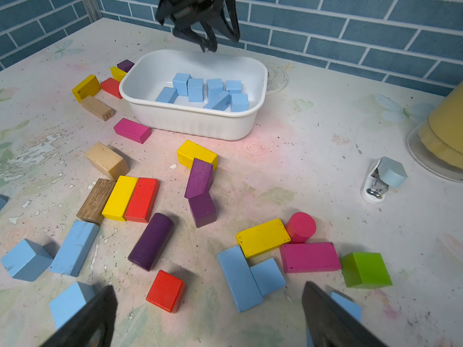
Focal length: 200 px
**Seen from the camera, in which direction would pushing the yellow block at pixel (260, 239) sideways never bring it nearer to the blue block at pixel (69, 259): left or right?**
right

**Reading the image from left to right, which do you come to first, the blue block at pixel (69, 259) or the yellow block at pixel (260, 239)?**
the blue block

